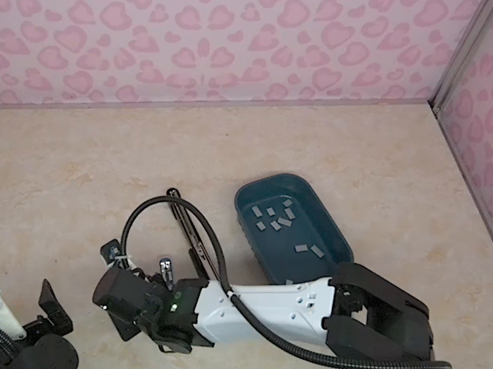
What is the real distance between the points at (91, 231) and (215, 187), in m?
0.284
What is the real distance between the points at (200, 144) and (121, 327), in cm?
51.2
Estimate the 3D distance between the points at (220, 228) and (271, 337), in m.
0.503
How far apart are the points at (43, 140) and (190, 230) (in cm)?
44.5
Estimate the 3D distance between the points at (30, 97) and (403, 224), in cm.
91.9
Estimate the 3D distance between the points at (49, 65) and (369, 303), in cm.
89.8
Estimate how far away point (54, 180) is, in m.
1.097
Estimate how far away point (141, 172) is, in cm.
110.7
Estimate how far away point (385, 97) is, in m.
1.261
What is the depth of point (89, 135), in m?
1.188
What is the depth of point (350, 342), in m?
0.464
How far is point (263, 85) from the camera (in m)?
1.227
